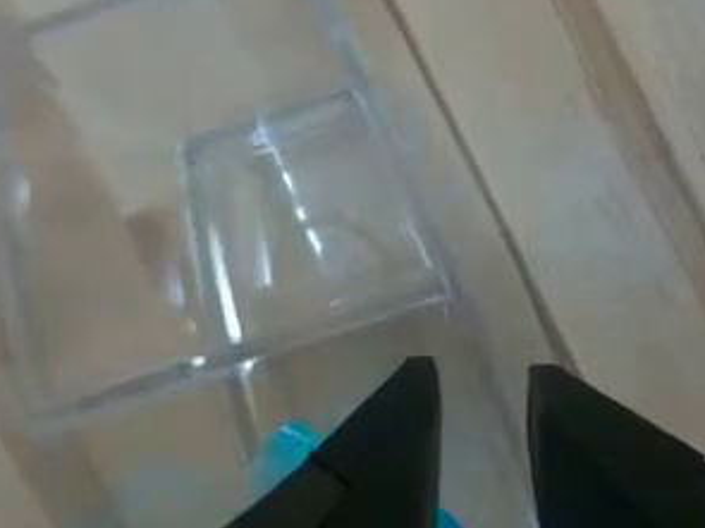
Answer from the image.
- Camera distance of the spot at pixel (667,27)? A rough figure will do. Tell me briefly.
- From the viewpoint of this photo, the spot at pixel (667,27) is 19 cm away.
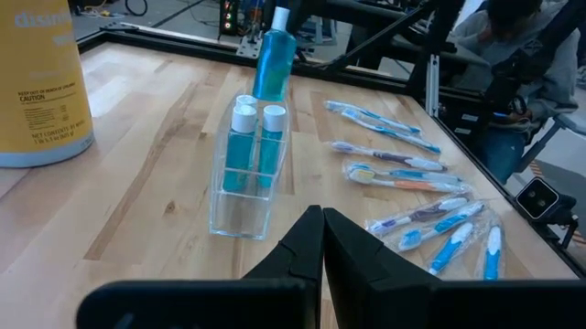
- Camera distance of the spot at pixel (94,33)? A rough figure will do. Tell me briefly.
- From the viewpoint of this photo, the spot at pixel (94,33) is 63 cm away.
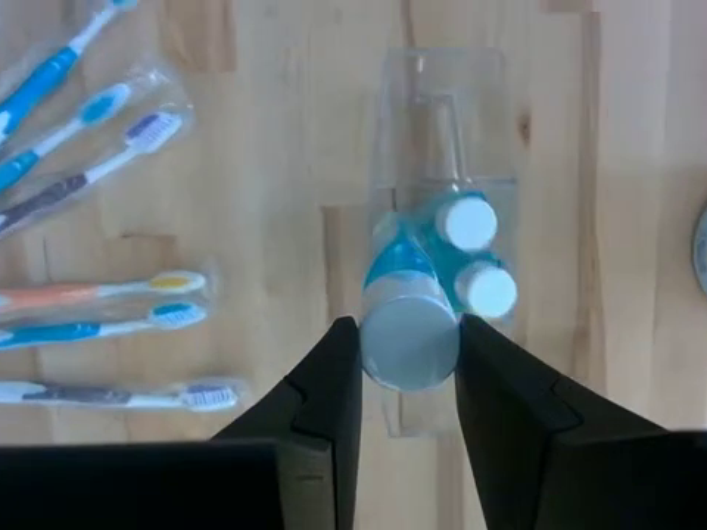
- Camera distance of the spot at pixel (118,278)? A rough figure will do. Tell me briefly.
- From the viewpoint of this photo, the spot at pixel (118,278) is 30 cm away.
